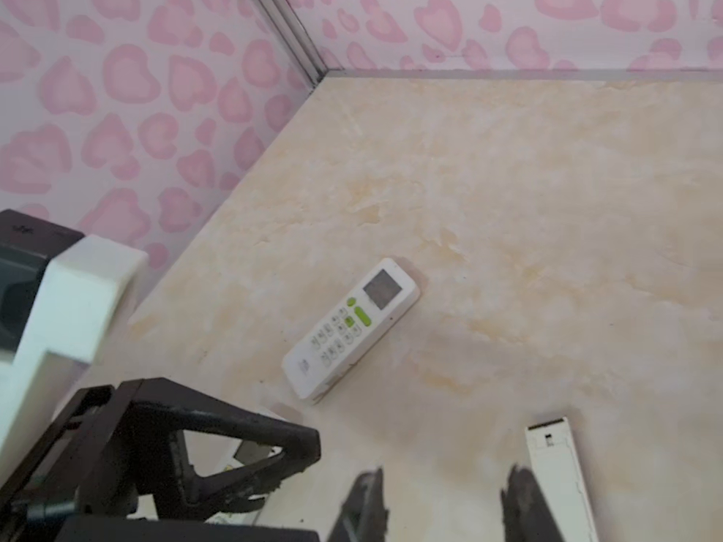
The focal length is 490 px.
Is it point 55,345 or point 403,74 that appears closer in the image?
point 55,345

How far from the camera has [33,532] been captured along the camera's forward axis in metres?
0.18

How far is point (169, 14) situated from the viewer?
701mm

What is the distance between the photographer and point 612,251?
383 mm

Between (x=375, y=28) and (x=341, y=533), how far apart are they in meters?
0.72

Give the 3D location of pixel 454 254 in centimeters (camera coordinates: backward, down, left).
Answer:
(-46.7, -1.5, -9.2)

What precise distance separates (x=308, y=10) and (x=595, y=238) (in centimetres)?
58.3

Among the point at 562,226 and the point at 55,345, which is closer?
the point at 55,345

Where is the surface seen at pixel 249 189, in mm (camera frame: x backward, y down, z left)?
(-715, -109, 150)

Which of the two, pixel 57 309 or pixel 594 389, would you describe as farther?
pixel 594 389

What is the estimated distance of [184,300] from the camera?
2.116ft

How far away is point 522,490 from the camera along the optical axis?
86 millimetres

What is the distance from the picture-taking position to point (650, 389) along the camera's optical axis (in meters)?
0.32

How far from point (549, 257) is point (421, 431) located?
0.566 feet

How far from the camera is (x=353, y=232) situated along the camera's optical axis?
557 mm

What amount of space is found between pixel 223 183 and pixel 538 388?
610 mm

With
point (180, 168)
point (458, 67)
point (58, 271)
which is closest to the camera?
point (58, 271)

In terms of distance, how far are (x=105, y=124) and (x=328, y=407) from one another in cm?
48.4

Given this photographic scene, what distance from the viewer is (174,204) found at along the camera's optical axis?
77.4 cm

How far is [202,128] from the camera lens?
0.77m

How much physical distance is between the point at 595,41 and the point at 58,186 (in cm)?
67.0

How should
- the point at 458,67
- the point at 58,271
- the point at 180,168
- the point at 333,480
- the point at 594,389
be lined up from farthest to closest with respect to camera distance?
the point at 180,168 > the point at 458,67 > the point at 333,480 > the point at 594,389 > the point at 58,271

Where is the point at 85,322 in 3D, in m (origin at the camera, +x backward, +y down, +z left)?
(-0.168, 0.014, 0.082)
